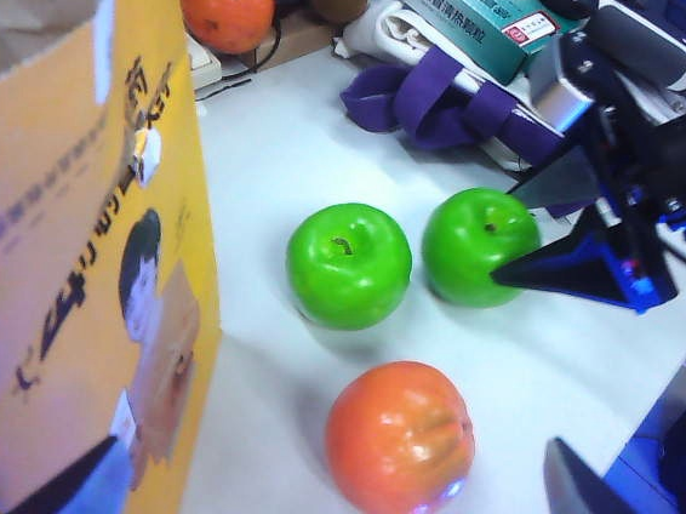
### In gripper-forward terms, how far away is the green apple @ x=348, y=258 from the tips (millimetres)? Say it as you would aloud.
Two hundred seven millimetres.

